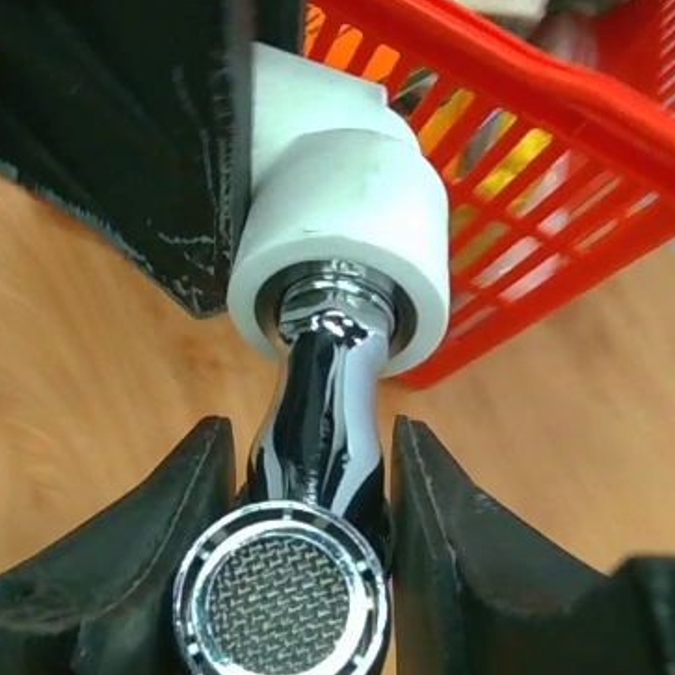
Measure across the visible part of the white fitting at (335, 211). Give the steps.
True size ≈ 3.4 cm
Opposite edges: (251, 202), (447, 223)
Size in pixels = √((447 − 251)² + (223 − 202)²) = 197 px
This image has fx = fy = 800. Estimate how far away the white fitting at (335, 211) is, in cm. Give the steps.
Distance from the camera = focal length × true size / size in pixels = 800 × 3.4 / 197 = 13.8 cm
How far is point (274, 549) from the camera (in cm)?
9.7
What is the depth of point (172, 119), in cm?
12.8
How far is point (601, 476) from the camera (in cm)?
50.1
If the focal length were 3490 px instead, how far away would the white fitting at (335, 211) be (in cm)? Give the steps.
Distance from the camera = focal length × true size / size in pixels = 3490 × 3.4 / 197 = 60.2 cm
